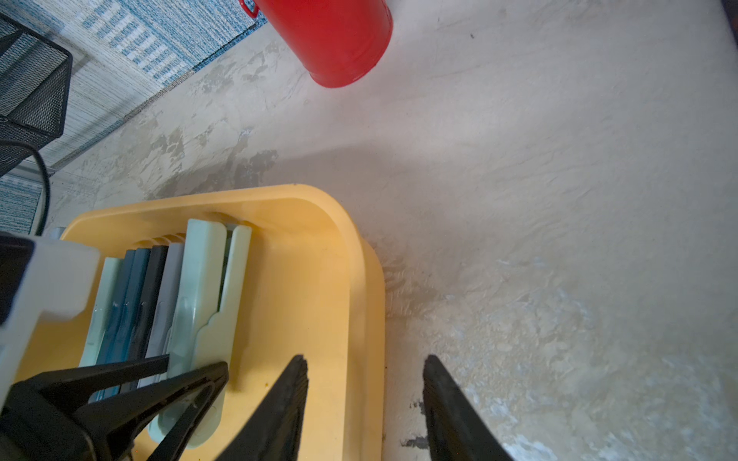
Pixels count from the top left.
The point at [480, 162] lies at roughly 6.9 inches from the camera.
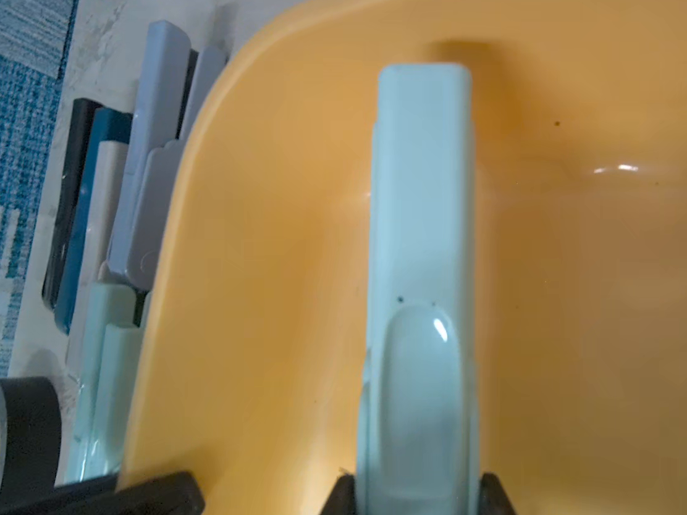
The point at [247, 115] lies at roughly 5.9 inches from the camera.
